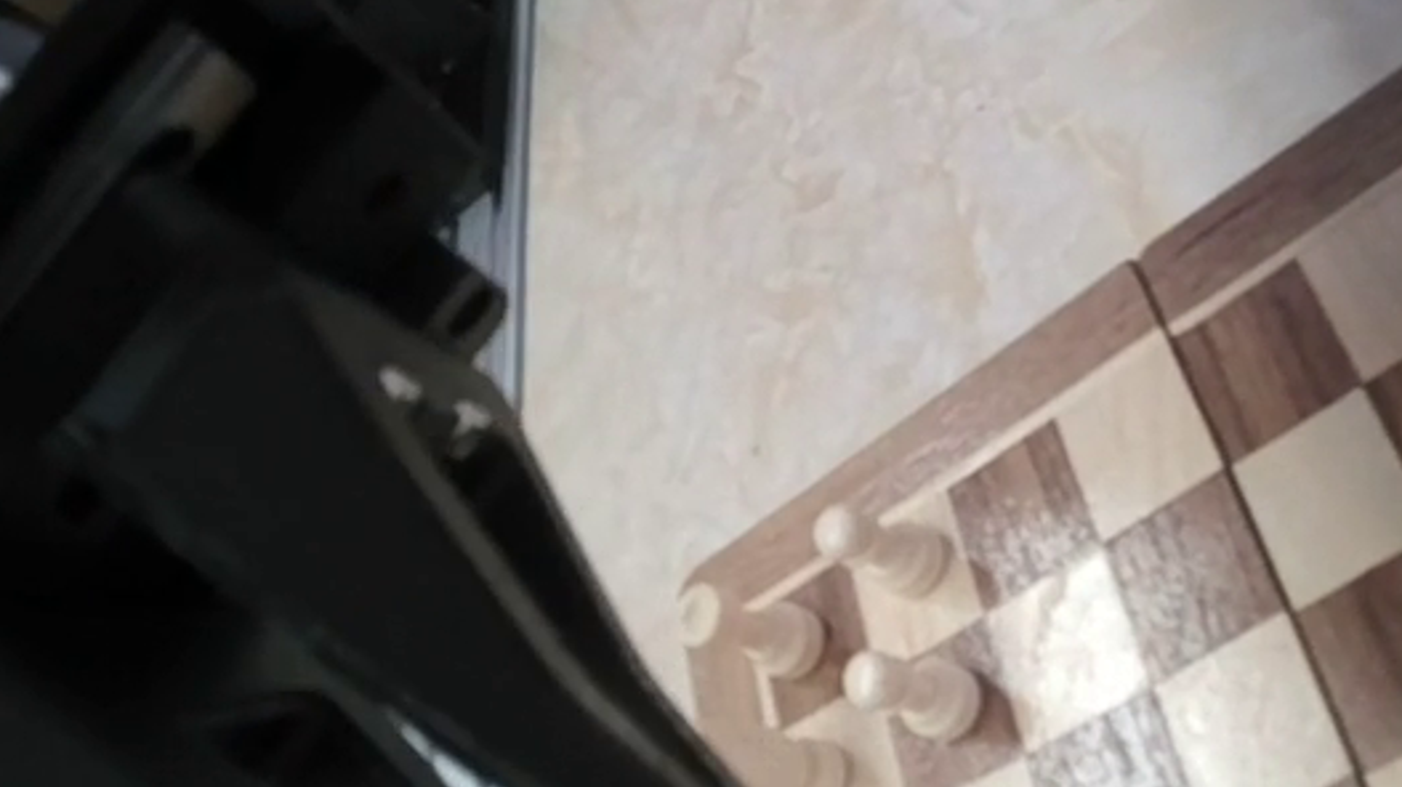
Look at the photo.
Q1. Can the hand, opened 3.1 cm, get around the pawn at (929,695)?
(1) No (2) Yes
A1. (2)

